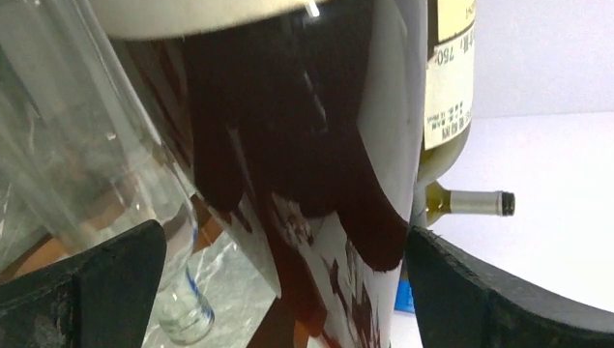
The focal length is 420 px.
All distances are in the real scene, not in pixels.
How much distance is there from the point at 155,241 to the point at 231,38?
90mm

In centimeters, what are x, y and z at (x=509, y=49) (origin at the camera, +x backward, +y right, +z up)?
(-54.5, 26.2, 16.1)

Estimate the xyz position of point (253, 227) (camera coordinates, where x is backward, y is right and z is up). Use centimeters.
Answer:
(-10.4, -1.3, -1.3)

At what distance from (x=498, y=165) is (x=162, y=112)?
74.9cm

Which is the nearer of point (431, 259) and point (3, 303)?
point (3, 303)

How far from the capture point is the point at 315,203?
0.096 m

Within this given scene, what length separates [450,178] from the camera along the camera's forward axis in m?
0.778

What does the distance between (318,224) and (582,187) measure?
71.8 centimetres

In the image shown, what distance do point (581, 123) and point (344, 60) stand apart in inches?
29.74

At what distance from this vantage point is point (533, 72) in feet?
1.928

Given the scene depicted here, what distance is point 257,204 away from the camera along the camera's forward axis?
97 millimetres

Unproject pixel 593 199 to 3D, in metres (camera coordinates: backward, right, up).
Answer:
(-0.659, 0.452, -0.041)

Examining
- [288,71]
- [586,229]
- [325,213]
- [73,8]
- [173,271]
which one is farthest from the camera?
[586,229]

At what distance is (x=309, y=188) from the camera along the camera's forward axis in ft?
0.305

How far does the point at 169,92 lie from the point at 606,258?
0.754 metres

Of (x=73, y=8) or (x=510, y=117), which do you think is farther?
(x=510, y=117)

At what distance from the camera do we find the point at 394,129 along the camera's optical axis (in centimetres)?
9.2

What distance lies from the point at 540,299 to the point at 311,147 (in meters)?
0.055

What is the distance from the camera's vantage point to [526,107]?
2.275 feet

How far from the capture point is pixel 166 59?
7.4 centimetres

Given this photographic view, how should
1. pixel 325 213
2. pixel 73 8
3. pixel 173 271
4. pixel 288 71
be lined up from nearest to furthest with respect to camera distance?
pixel 288 71, pixel 325 213, pixel 173 271, pixel 73 8

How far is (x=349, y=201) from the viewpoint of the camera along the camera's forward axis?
0.098 metres

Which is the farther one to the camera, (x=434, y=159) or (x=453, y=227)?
(x=453, y=227)
